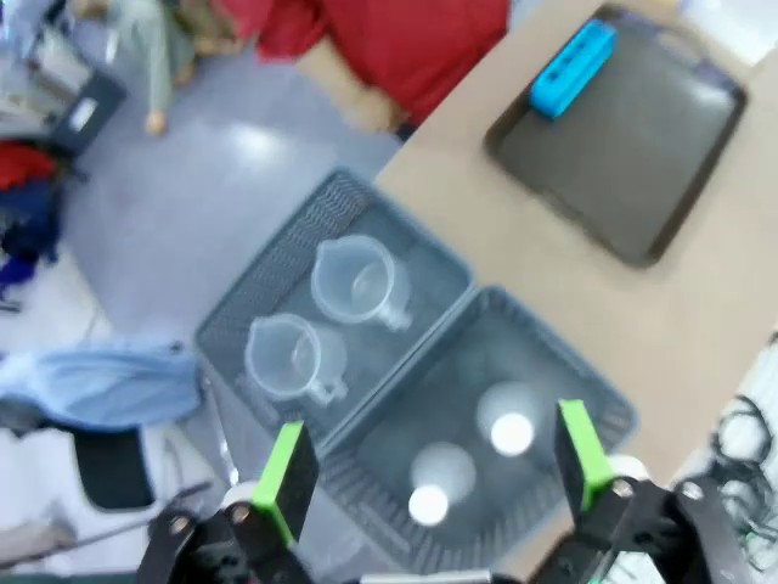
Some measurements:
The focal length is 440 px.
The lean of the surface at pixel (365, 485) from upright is 4 deg.
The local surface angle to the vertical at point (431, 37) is 9 deg.
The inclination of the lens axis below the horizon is 73 deg.
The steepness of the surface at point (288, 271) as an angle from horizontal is 86 deg.
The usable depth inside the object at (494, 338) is 115 millimetres.
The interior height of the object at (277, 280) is 112 millimetres.
